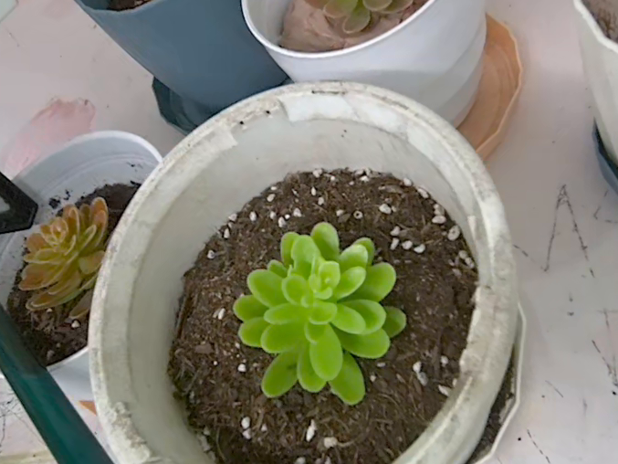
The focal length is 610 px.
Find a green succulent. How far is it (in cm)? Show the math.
Location: (313, 311)
Endpoints: (270, 396), (363, 238)
Size in the image = sqrt((363 - 270)^2 + (396 - 238)^2) = 183 px
Actual size ≈ 6.4 cm
Depth = focal length * actual size / size in the image = 610 * 6.4 / 183 = 21.3 cm
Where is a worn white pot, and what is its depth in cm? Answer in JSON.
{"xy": [325, 124], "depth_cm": 25.1}
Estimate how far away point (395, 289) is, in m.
0.225
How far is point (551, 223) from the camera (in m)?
0.347
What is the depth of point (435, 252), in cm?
22.4
